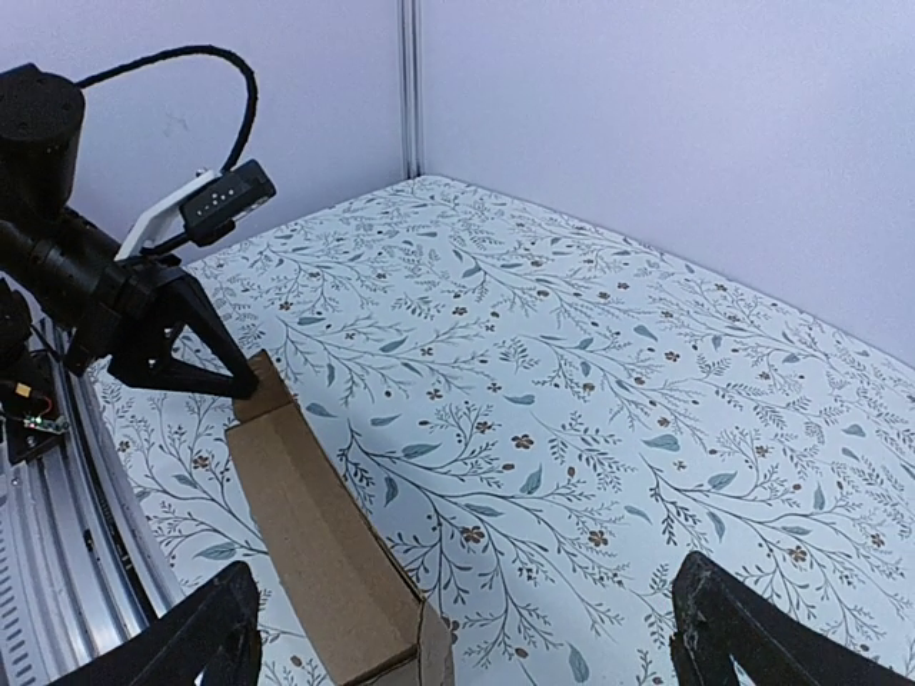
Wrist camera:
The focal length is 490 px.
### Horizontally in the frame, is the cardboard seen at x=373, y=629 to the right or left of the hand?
Left.

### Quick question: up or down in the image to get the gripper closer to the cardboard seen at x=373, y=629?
Down.

